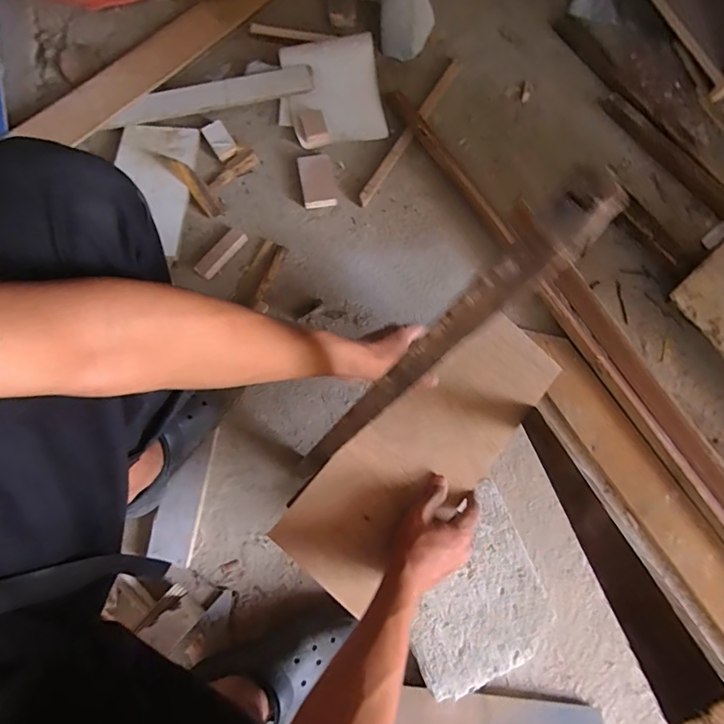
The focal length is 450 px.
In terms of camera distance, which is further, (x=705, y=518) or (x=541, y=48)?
(x=541, y=48)

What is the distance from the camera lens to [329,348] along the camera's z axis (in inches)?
16.91

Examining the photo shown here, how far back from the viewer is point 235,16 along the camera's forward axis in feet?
2.980

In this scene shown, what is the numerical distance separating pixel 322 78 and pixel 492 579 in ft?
2.933

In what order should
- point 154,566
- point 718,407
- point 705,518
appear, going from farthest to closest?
point 718,407 → point 705,518 → point 154,566

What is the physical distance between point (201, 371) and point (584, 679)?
0.713 m

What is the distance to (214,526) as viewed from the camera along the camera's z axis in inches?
27.45

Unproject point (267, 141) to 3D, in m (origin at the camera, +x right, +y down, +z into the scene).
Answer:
(-0.178, -0.417, 0.856)

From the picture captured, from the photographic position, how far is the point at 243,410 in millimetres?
726

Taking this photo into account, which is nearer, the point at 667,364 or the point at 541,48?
the point at 667,364

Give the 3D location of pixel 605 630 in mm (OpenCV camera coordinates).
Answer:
(360, 397, 669)

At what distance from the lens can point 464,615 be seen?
610 millimetres

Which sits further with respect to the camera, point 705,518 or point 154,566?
point 705,518

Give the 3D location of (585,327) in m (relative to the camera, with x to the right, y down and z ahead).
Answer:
(0.382, -0.058, 0.772)

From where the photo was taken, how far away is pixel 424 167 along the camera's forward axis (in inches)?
33.53

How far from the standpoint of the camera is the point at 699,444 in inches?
28.00

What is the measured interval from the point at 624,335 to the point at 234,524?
694 mm

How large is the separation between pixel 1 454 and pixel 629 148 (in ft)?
3.488

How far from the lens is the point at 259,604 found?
0.671 meters

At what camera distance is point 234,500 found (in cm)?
70.4

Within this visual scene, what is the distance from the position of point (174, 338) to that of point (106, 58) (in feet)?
2.833

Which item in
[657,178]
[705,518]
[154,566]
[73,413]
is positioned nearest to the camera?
[73,413]

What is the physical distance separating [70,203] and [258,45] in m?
0.796
